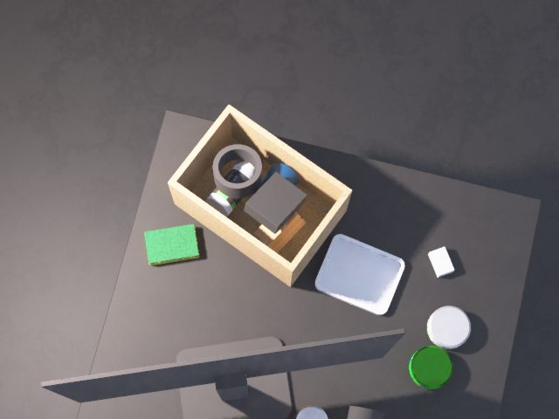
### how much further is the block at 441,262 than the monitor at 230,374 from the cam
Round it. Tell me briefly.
Around 0.3 meters deeper.

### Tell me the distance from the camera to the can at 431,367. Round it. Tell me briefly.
That's 2.2 meters.

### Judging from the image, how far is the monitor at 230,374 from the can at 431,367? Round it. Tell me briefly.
~0.5 meters

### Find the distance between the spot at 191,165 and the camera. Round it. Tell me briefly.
2.1 meters, roughly.

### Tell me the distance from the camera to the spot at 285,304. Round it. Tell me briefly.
It's about 2.2 meters away.

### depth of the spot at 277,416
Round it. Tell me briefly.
Depth: 2.2 meters.

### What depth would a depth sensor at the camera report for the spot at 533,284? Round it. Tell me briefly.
It's roughly 3.1 meters from the lens.

